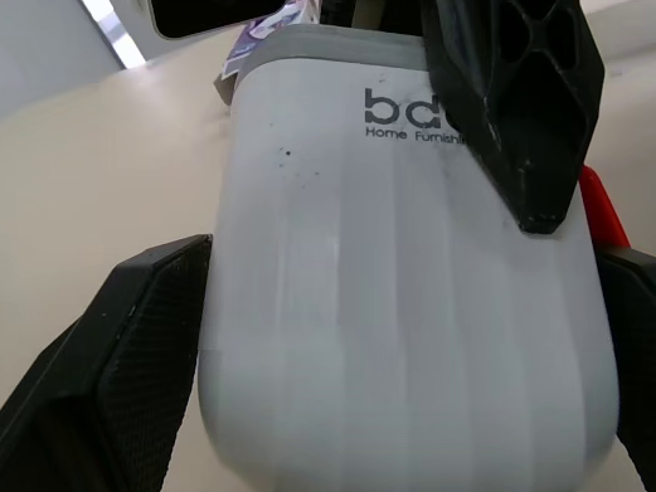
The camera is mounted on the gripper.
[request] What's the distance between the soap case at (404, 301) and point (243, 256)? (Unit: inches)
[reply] It's about 1.0 in.
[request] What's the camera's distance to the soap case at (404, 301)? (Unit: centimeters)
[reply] The depth is 7.0 cm.
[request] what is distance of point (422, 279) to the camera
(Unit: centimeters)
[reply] The depth is 7.1 cm.
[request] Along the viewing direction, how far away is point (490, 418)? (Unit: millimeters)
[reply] About 65 mm.
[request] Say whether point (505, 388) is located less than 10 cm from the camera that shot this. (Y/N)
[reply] Y
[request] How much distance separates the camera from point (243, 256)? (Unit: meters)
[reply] Somewhere near 0.075 m.
